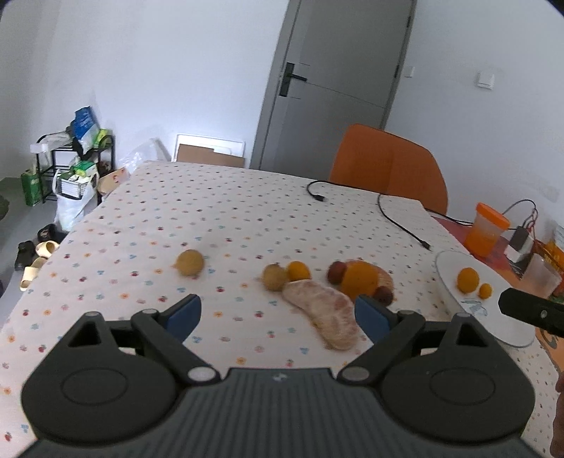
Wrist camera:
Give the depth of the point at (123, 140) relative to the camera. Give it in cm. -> 154.0
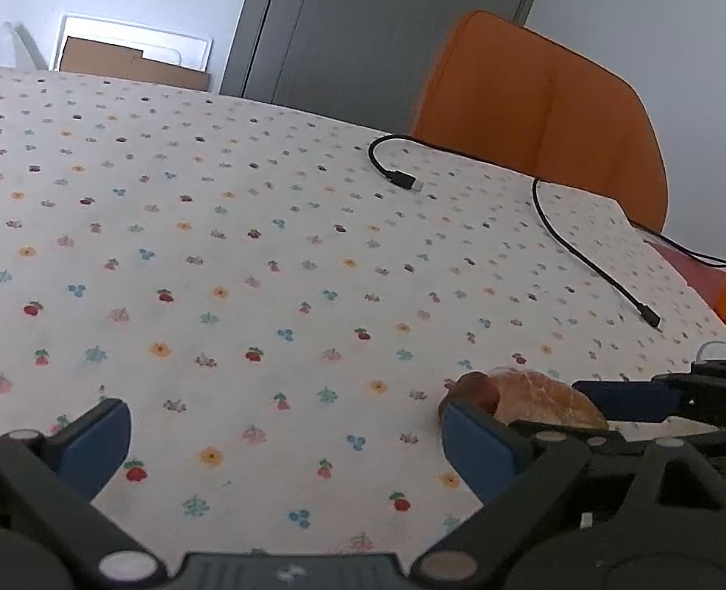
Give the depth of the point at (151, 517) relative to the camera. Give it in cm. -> 14.5
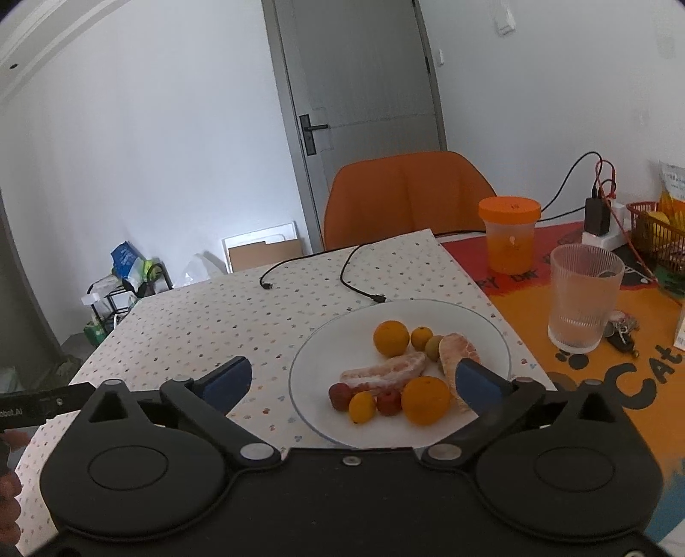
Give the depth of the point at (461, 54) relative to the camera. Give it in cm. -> 116.4
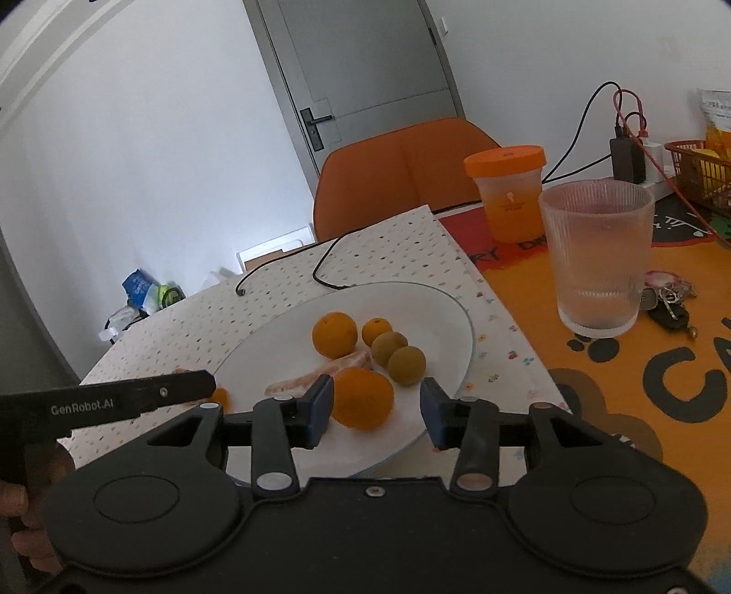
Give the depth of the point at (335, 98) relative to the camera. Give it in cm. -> 152.1
